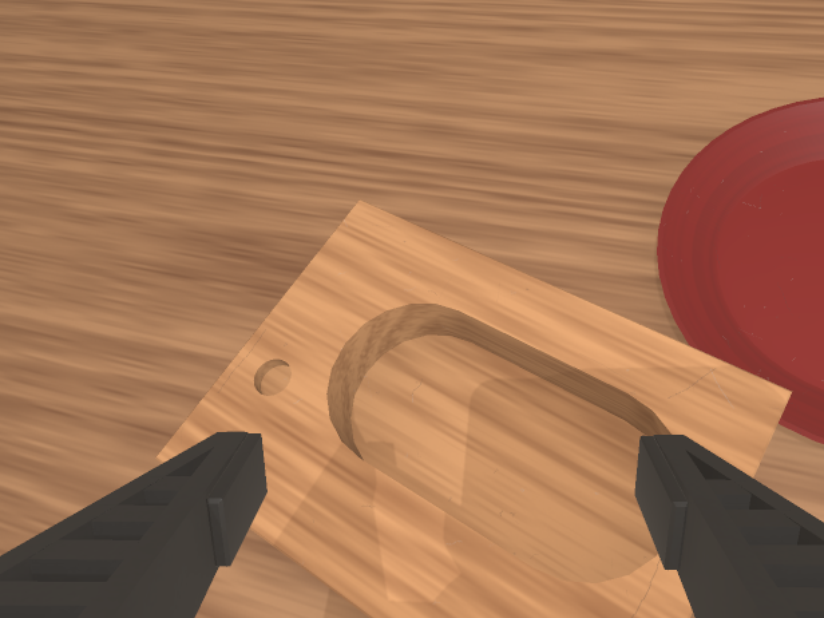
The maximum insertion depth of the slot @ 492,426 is 2.0 centimeters.
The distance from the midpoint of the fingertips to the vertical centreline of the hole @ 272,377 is 7.0 centimeters.
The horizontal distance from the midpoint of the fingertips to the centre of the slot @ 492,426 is 2.2 centimeters.
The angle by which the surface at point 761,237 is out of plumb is 90°.
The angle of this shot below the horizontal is 58°.
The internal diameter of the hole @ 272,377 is 1.0 centimeters.
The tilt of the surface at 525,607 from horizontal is 0°.
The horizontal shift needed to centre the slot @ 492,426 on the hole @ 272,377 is 6.1 centimeters.
